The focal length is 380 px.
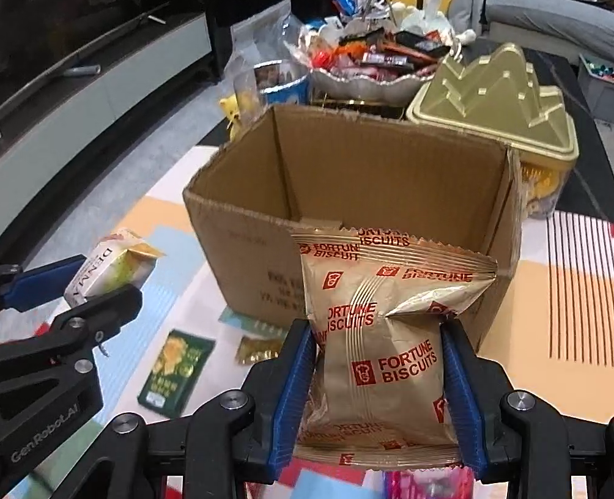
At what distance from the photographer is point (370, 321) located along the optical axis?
0.298ft

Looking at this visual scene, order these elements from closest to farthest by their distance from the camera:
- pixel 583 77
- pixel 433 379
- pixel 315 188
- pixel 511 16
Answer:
pixel 433 379 → pixel 315 188 → pixel 583 77 → pixel 511 16

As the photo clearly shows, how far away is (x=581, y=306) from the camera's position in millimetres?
311

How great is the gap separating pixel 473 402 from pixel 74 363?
0.123 meters

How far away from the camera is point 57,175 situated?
1.092 meters

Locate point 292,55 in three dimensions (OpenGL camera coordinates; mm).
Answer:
(-30, 283, -507)

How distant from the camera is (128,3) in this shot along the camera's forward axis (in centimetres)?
133.7

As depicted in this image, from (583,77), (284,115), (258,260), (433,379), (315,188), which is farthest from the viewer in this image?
(583,77)

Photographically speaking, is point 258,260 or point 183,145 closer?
point 258,260

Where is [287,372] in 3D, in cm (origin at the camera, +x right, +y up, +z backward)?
(-0.5, -2.9, -8.7)

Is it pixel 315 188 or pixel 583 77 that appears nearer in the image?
pixel 315 188

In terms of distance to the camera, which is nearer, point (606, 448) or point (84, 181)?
point (606, 448)

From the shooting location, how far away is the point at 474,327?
0.725ft

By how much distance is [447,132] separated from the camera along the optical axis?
28.5cm

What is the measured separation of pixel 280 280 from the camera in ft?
0.915

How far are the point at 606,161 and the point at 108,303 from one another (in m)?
0.664

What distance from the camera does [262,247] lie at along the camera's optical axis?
0.842 ft

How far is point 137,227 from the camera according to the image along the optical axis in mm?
479

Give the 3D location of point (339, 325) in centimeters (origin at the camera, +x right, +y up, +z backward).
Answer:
(0.8, -1.9, -9.5)

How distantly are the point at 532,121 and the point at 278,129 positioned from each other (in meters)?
0.267

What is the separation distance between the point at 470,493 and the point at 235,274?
0.248 meters

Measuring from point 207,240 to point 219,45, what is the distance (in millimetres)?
1727
